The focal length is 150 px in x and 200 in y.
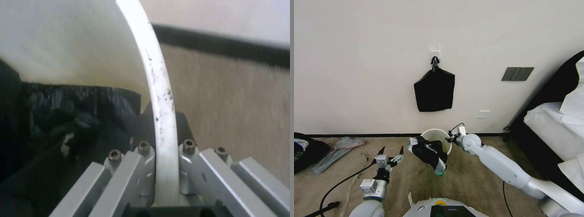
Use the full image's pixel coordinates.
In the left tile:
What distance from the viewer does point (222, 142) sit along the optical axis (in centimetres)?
34.4

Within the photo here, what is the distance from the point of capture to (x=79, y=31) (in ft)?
0.49

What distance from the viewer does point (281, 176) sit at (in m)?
0.30
